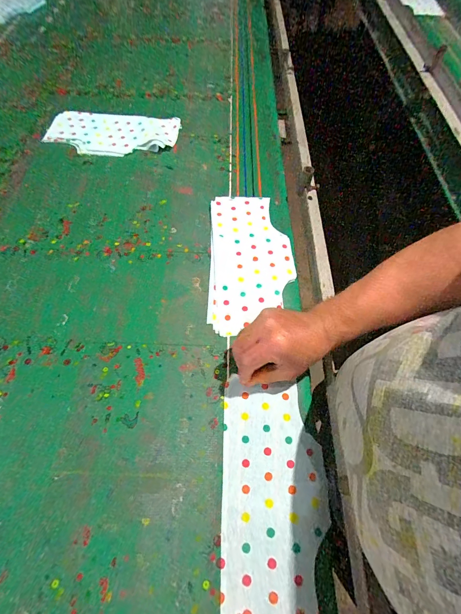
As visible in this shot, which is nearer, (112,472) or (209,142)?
(112,472)

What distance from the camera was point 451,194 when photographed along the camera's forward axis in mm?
843

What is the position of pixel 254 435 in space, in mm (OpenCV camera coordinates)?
(32, 169, 393)

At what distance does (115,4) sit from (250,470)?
1.603 m

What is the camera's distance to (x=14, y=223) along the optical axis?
571mm

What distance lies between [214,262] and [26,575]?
1.524ft

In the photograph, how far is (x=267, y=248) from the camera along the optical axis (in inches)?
21.28

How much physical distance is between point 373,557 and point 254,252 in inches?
16.83

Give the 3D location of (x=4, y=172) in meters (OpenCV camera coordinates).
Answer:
(-0.483, -0.287, 0.638)

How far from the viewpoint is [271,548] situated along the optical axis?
339 mm

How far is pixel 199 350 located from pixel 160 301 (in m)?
0.108

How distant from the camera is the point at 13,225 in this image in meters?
0.568

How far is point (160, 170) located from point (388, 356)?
58.2 centimetres

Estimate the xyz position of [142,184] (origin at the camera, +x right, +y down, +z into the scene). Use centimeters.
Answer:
(-18.7, -26.0, 63.3)

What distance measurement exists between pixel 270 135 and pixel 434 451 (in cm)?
74.5

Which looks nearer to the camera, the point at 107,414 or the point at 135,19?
the point at 107,414

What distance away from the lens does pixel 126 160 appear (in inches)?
26.40

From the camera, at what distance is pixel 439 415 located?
0.220m

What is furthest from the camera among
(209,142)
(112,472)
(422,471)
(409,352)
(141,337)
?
(209,142)

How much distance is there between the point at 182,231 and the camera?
56.5 cm

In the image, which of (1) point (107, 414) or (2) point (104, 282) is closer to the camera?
(1) point (107, 414)

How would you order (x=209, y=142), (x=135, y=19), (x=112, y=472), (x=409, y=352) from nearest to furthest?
(x=409, y=352) < (x=112, y=472) < (x=209, y=142) < (x=135, y=19)

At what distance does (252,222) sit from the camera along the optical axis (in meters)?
0.573
